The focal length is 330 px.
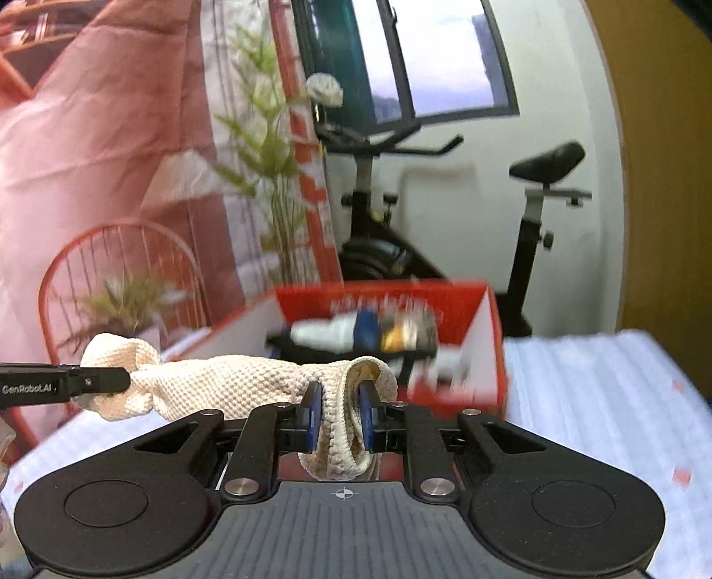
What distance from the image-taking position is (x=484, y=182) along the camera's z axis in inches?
42.97

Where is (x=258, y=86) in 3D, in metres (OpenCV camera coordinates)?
(-0.243, -0.657, 0.787)

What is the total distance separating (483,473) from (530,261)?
37.26 inches

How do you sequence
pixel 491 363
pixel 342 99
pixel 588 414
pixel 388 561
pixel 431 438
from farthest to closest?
pixel 342 99 → pixel 588 414 → pixel 491 363 → pixel 431 438 → pixel 388 561

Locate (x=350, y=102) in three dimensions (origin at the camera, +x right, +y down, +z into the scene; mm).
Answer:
(43, -1043, 1426)

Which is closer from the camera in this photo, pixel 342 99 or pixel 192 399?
pixel 192 399

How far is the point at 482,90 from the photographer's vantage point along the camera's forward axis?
1031 mm

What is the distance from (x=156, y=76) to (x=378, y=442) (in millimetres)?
880

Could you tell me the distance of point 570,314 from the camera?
104.5 cm

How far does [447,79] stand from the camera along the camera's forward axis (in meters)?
1.101

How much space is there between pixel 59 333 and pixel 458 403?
70.3 centimetres

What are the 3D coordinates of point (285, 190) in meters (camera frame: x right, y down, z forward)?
(-0.166, -0.358, 0.931)

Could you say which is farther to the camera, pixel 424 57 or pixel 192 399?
pixel 424 57

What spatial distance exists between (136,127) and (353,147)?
570 mm

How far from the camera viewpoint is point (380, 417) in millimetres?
96

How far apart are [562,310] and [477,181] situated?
586 millimetres

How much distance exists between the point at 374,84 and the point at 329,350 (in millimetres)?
1495

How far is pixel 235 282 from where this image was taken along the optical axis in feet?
2.748

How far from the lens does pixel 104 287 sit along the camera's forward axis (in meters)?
0.561

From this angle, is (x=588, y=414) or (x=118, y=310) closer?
(x=588, y=414)

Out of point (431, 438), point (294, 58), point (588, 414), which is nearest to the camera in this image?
point (431, 438)

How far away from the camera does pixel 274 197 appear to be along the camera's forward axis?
35.47 inches

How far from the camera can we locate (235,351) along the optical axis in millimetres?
390
